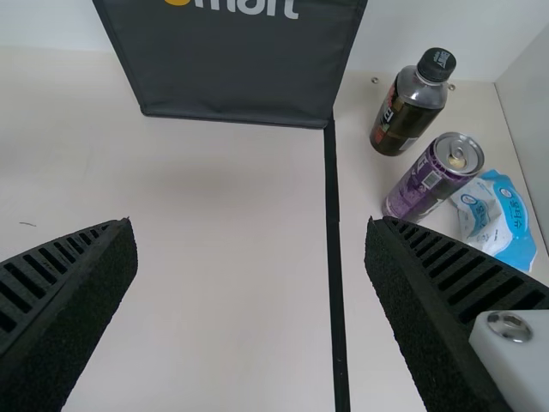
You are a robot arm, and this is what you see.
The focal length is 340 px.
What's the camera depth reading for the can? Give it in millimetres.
361 millimetres
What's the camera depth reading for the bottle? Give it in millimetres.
429 millimetres
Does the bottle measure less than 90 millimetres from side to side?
Yes
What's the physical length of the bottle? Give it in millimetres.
167 millimetres
